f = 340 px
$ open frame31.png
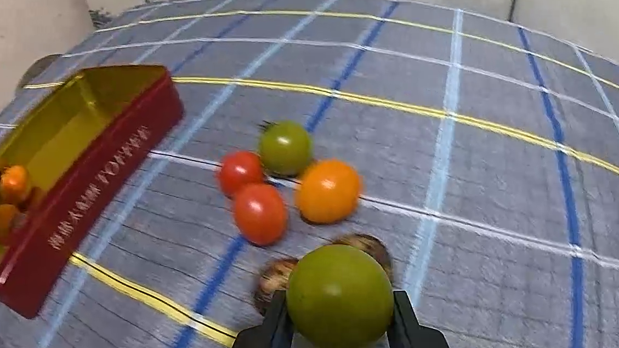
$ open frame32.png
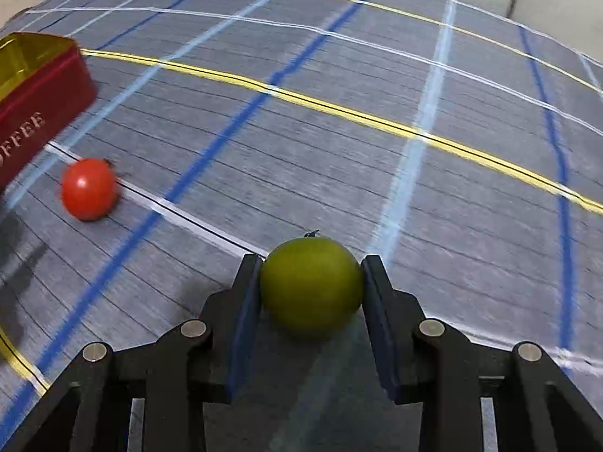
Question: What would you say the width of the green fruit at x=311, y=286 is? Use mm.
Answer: The estimated width of the green fruit at x=311, y=286 is 33 mm.

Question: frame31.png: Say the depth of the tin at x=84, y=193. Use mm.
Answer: The distance from the camera to the tin at x=84, y=193 comes out to 192 mm.

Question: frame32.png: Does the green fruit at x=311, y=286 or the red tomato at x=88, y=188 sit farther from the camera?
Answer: Depth comparison of the green fruit at x=311, y=286 and the red tomato at x=88, y=188: the farther is the red tomato.

